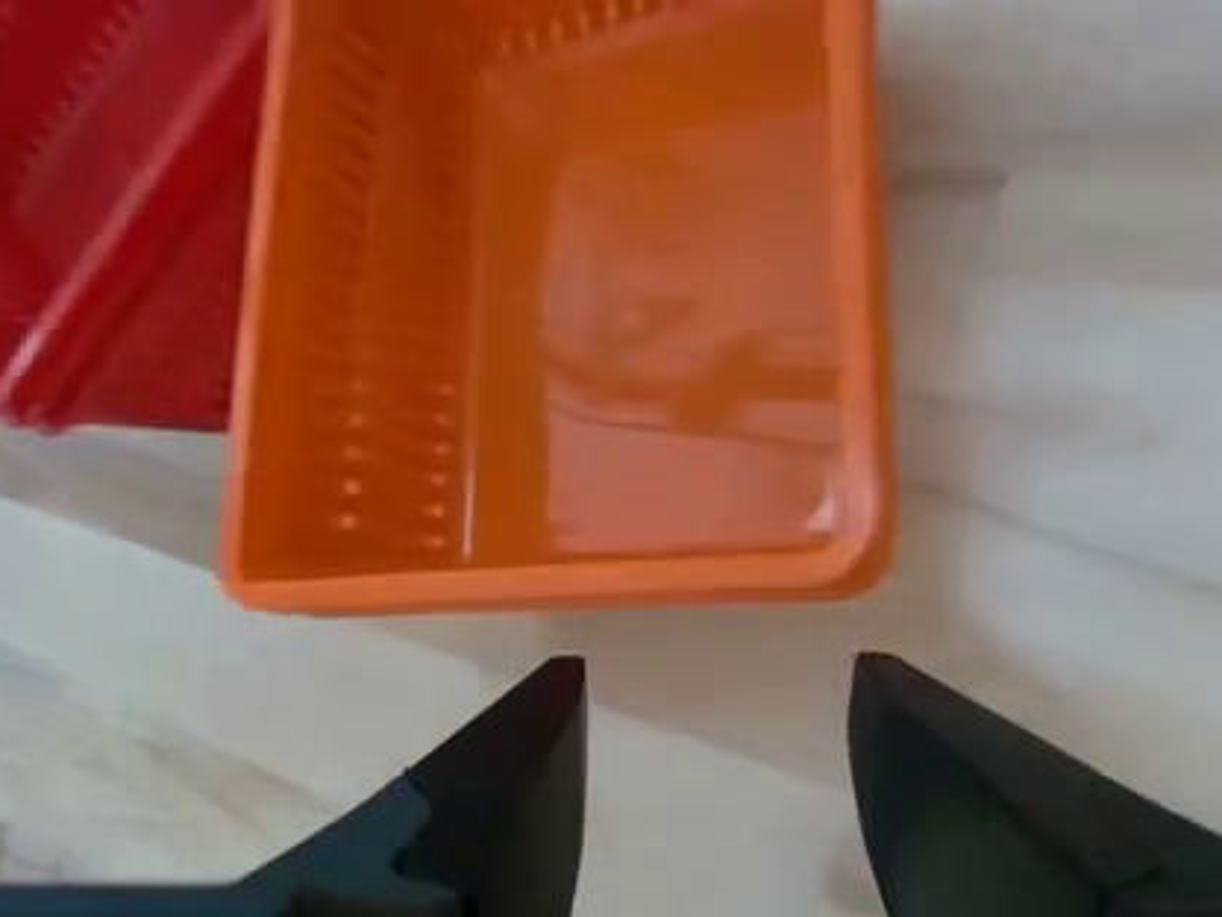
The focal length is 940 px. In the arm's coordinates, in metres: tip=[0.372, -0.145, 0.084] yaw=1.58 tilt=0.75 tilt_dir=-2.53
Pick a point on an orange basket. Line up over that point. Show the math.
Orange basket: pixel (559, 295)
Going straight down, the gripper lands at: (899, 724)
Gap right in the picture ≈ -0.074 m
Gap up in the picture ≈ 0.107 m
Picture right, in the arm's axes = (cos(yaw), sin(yaw)) = (cos(1.58), sin(1.58)) = (-0.009, 1.000)
Picture up, in the arm's axes = (-sin(yaw), cos(yaw)) = (-1.000, -0.009)
Move = gap right · picture right + gap up · picture up = -0.074 · (-0.009, 1.000) + 0.107 · (-1.000, -0.009) = (-0.106, -0.075) m
New position = tip + move = (0.372, -0.145) + (-0.106, -0.075) = (0.266, -0.220) m
Length of the move = √((-0.106)² + (-0.075)²) = 0.130 m
Lined up before the move (within 0.02 m)? 0.130 ≥ 0.02, so no
